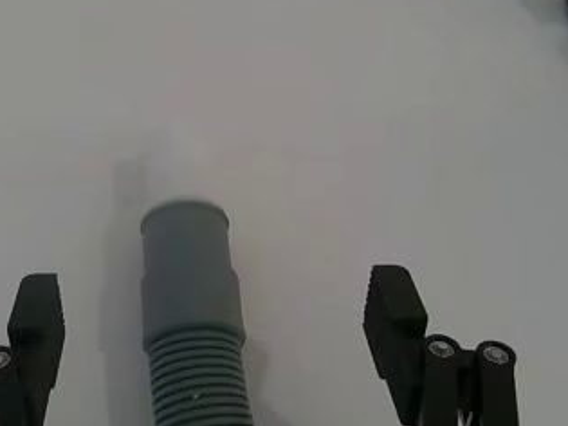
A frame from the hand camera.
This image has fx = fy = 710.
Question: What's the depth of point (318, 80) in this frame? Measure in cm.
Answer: Point (318, 80) sits about 25.7 centimetres away.

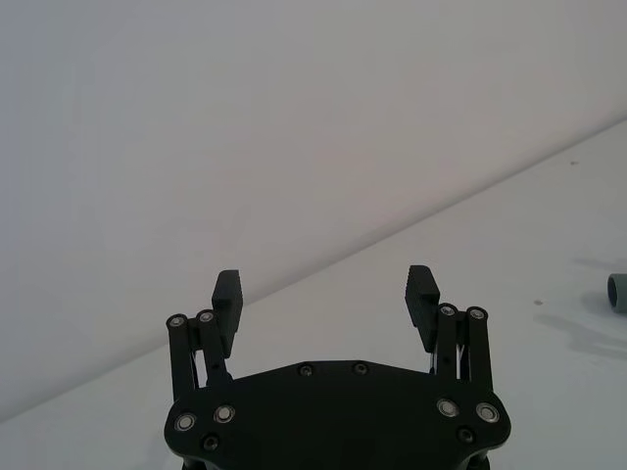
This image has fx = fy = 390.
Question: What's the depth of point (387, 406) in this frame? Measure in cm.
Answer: Point (387, 406) sits about 10.2 centimetres away.

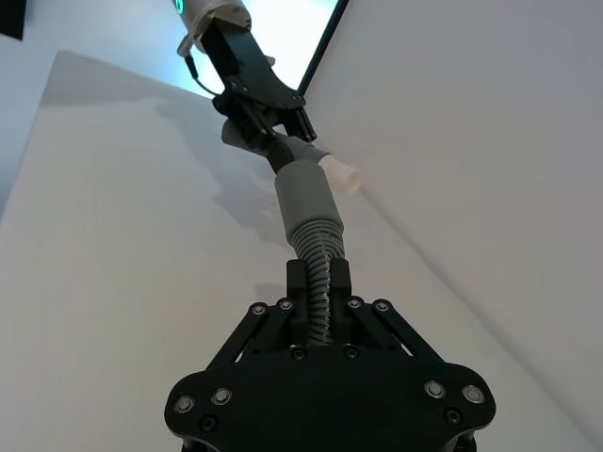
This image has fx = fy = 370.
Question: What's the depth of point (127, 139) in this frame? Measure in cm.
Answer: Point (127, 139) sits about 48.7 centimetres away.

